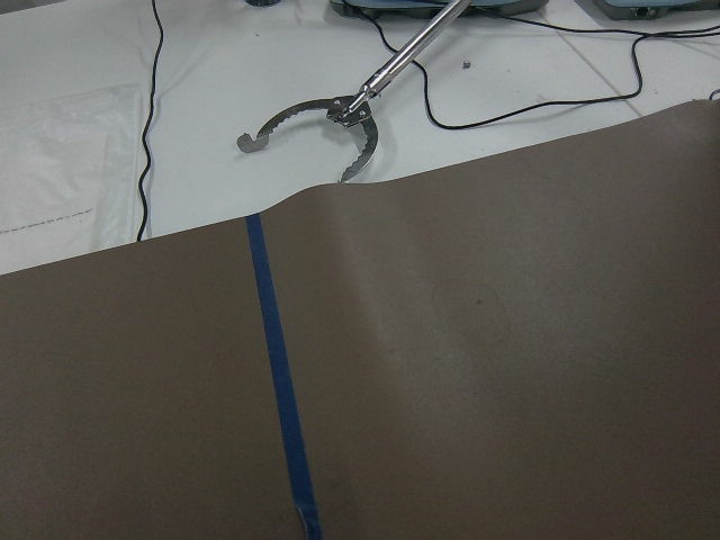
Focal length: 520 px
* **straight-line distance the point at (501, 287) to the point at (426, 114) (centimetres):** 33.9
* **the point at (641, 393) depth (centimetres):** 26.7
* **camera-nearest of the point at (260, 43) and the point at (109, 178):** point at (109, 178)
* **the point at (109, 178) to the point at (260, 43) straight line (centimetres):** 28.9
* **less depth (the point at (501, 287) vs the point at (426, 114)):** point at (501, 287)
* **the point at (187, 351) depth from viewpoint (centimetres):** 30.5
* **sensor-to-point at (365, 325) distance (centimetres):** 30.5
